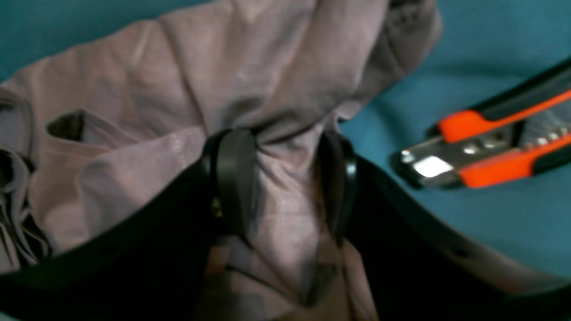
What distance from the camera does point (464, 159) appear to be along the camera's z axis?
0.312ft

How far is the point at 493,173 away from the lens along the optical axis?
0.094 metres

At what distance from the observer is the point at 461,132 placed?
0.092 meters

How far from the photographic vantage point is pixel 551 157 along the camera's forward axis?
8.8cm

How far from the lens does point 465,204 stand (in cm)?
10.1

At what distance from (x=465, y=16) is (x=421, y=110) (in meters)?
0.034

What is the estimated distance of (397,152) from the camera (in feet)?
0.335

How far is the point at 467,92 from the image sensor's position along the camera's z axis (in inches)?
3.58

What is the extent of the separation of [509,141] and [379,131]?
0.046 meters

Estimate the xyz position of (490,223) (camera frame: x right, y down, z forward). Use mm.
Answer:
(85, 26, 101)

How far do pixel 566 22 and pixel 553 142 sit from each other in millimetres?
40

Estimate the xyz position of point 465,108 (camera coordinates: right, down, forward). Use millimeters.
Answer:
(68, -20, 92)

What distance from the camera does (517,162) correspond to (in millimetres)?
91

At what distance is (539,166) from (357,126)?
68 mm

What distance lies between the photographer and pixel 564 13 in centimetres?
7.8

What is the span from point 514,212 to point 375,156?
0.196ft

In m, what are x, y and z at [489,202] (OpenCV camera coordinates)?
(0.083, 0.017, 0.099)
